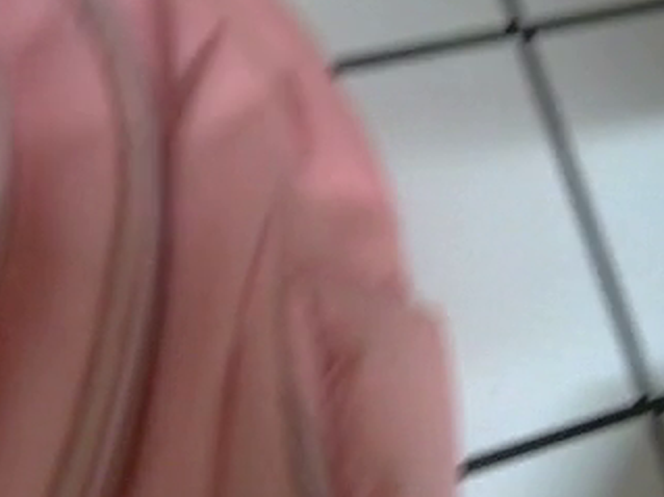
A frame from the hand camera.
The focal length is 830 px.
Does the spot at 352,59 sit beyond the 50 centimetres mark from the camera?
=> Nope
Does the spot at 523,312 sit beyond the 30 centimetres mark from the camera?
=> Nope
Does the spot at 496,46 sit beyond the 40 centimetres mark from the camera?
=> Nope
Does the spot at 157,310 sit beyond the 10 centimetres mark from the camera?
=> Yep
